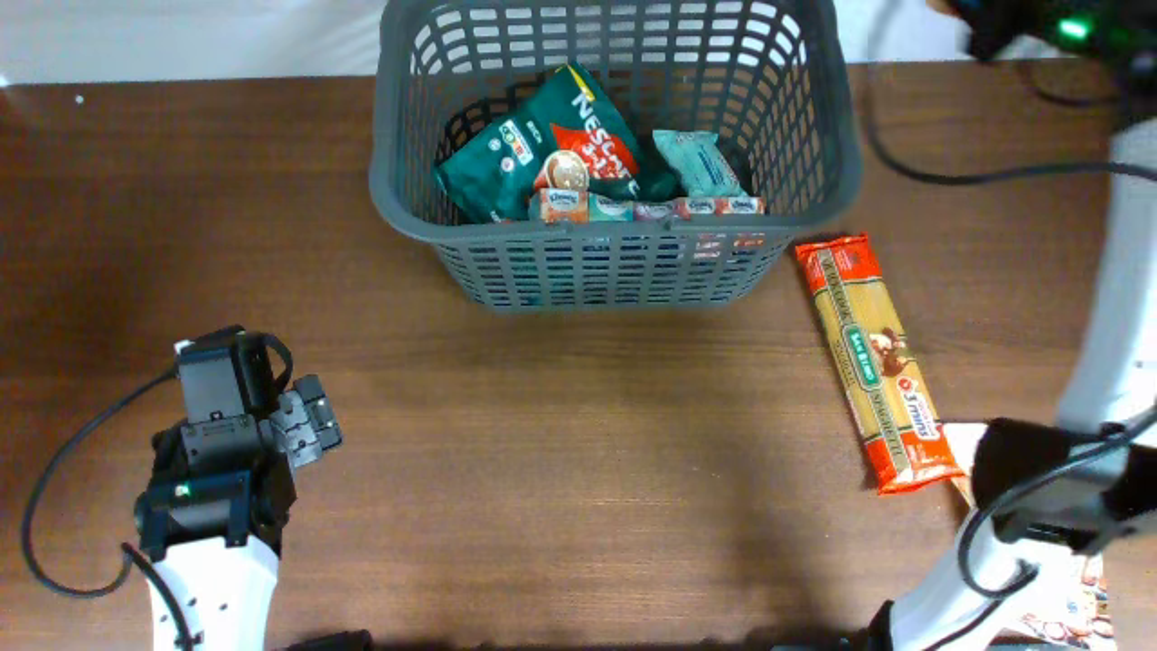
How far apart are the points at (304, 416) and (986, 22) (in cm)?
60.8
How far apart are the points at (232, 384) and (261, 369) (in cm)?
3.4
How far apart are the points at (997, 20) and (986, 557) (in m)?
0.36
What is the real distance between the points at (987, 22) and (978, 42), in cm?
1.8
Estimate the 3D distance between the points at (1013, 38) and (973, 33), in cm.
2.9
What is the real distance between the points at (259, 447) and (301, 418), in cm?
13.4
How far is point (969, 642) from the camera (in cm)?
62.9
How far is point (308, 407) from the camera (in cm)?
71.9
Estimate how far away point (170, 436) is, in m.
0.68
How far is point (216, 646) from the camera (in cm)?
46.0
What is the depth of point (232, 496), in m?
0.51
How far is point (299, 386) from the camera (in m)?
0.72
